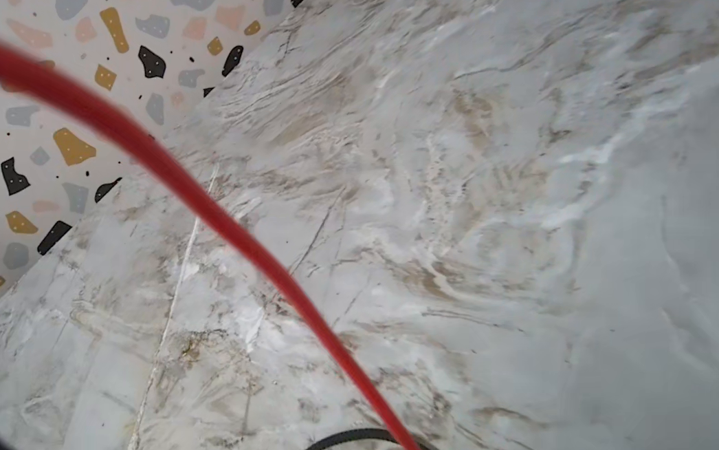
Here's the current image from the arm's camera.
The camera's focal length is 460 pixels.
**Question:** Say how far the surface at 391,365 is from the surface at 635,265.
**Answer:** 5.0 inches

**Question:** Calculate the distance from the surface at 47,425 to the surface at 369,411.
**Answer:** 11.4 inches

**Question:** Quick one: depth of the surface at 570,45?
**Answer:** 14.6 inches

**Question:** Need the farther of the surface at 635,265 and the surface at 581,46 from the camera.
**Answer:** The surface at 581,46

